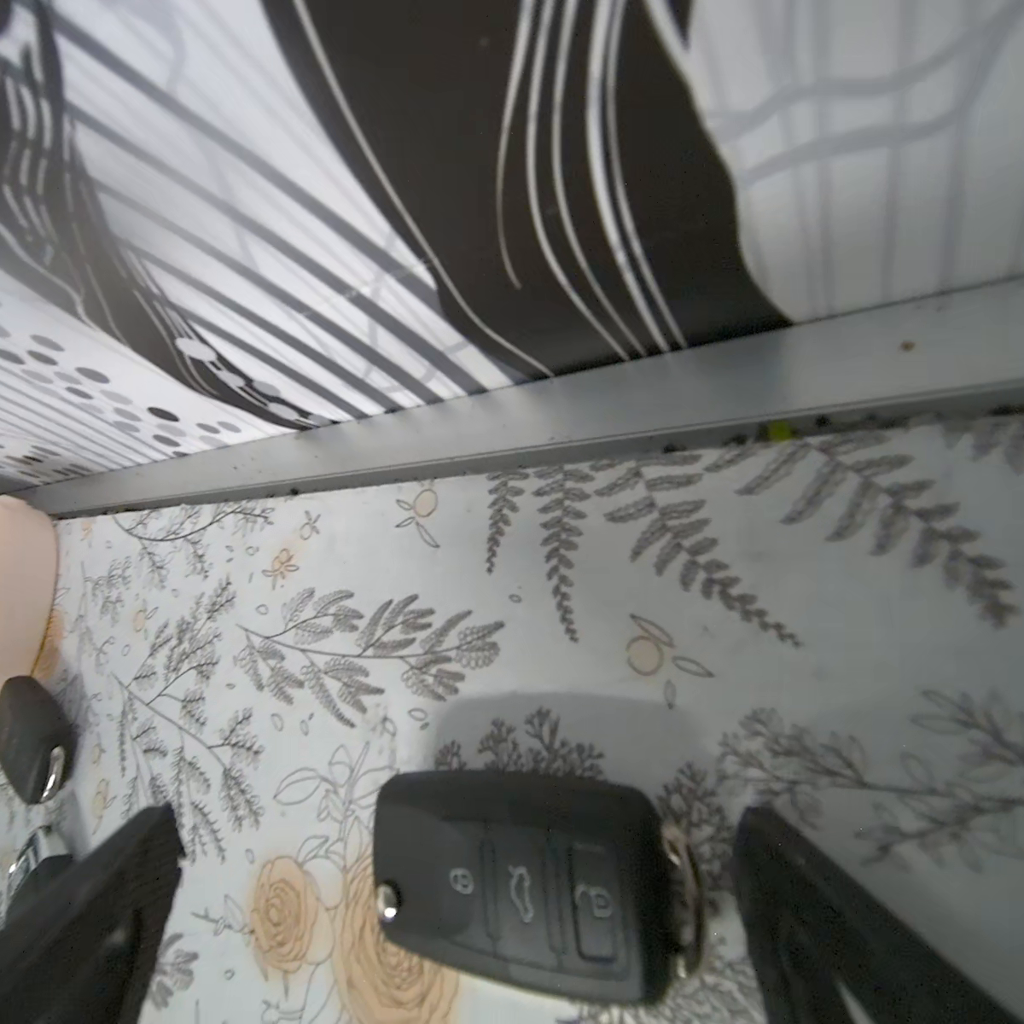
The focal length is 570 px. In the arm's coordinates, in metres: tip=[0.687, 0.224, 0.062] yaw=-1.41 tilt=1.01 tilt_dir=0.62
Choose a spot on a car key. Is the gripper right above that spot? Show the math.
Car key: pixel (528, 893)
Going straight down, the gripper lands at: (520, 830)
Error right in the image ≈ 0.001 m
Error up in the image ≈ -0.009 m
Image right, in the arm's axes = (cos(yaw), sin(yaw)) = (cos(-1.41), sin(-1.41)) = (0.160, -0.987)
Image up, in the arm's axes = (-sin(yaw), cos(yaw)) = (0.987, 0.160)
Move = error right × image right + error up × image up = 0.001 × (0.160, -0.987) + (-0.009) × (0.987, 0.160) = (-0.009, -0.002) m
Target = tip + move = (0.687, 0.224) + (-0.009, -0.002) = (0.678, 0.222) m
Length of the move = √((-0.009)² + (-0.002)²) = 0.009 m
Lined up (within 0.02 m)? 0.009 < 0.02, so yes
